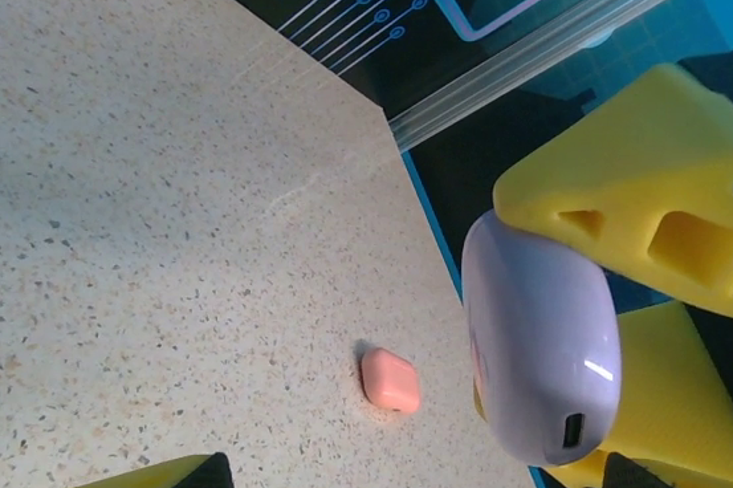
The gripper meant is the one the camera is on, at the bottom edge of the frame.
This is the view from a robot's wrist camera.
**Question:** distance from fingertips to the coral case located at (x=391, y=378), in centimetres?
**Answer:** 28.3 centimetres

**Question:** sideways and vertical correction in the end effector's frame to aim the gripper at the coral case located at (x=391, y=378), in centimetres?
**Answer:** Left: 2.0 centimetres, down: 15.1 centimetres

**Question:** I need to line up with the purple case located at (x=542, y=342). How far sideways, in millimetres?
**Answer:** Right: 19 millimetres

